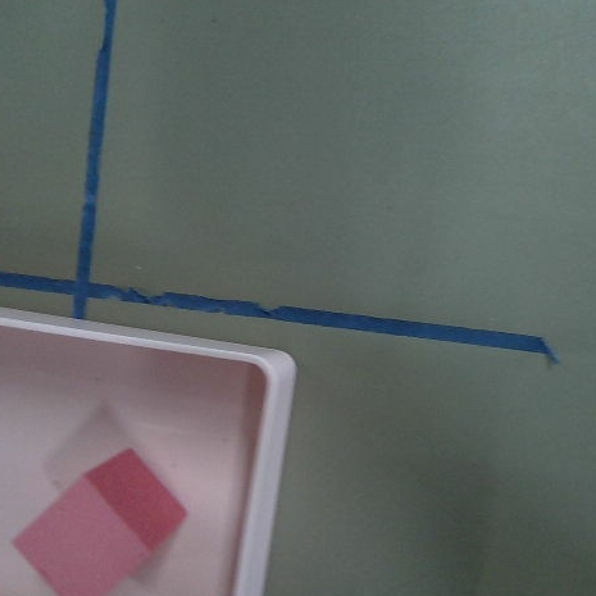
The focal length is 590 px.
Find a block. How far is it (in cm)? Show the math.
Pixel: (90, 541)
Opposite edges: (67, 491), (135, 569)
Apparent span = sqrt((135 - 67)^2 + (569 - 491)^2) = 103 px
Real span ≈ 6.0 cm
Depth = focal length * real span / apparent span = 590 * 6.0 / 103 = 34.4 cm
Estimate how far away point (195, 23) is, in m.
0.393
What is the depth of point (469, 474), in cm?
37.7
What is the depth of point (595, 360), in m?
0.366
